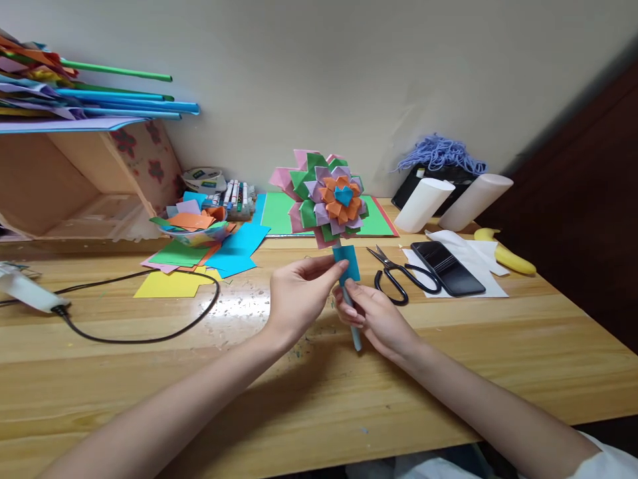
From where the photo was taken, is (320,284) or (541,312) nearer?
(320,284)

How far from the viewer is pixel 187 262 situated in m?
0.371

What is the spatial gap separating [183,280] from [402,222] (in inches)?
18.53

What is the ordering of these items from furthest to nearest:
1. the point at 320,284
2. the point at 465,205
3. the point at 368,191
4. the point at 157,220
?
the point at 368,191 > the point at 465,205 > the point at 157,220 > the point at 320,284

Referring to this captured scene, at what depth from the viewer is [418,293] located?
371mm

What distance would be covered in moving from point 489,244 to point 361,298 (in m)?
0.396

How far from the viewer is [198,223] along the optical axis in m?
0.354

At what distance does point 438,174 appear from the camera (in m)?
0.460

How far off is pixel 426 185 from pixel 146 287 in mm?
548

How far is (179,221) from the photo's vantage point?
0.360 m

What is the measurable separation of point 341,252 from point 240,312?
203mm

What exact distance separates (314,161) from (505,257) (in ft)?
1.571

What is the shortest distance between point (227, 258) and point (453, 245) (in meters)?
0.463

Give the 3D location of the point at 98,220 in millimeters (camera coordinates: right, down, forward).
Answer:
(-462, -54, 431)

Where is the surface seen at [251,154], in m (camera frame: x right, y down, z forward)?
(-0.153, -0.254, 0.466)

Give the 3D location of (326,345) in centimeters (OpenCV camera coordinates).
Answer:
(1.1, 19.1, 28.9)

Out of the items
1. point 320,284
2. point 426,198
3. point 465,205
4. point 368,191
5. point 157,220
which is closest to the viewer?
point 320,284

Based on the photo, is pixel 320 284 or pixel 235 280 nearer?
pixel 320 284

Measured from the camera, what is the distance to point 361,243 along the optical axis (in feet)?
1.480

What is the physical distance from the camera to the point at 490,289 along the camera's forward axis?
392 millimetres

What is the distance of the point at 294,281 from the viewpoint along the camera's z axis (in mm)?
211

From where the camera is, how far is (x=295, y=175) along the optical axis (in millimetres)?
185
